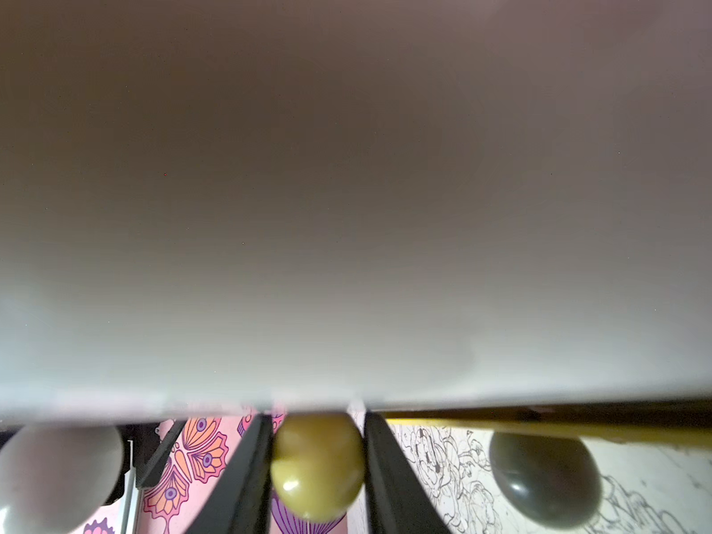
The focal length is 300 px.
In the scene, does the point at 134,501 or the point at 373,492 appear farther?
the point at 134,501

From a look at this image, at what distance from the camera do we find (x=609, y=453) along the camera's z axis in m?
0.123

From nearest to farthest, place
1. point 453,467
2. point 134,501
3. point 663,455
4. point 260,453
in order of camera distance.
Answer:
point 260,453 → point 663,455 → point 453,467 → point 134,501

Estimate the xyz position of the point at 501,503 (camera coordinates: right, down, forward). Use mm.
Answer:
(76, 118, 174)

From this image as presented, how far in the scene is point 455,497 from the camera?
216mm

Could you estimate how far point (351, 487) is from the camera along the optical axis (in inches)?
3.12

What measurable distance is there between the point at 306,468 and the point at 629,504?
0.379 ft

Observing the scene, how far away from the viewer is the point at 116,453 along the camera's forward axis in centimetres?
8.2

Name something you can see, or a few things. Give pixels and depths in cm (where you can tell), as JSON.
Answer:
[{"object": "dark knob", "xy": [545, 479], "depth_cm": 8.9}, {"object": "whitish knob", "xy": [54, 475]}]

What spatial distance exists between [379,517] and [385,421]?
2.2 centimetres

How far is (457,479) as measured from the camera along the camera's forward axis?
0.213 meters

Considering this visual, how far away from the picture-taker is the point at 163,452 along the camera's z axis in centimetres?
26.9

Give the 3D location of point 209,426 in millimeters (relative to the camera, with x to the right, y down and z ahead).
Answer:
(-302, 304, 588)

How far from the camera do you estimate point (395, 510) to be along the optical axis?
0.212 ft

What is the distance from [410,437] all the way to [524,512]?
20.8 centimetres

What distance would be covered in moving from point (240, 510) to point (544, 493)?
0.080 meters

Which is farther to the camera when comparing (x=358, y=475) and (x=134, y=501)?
(x=134, y=501)

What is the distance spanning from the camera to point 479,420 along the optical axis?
9.8 cm
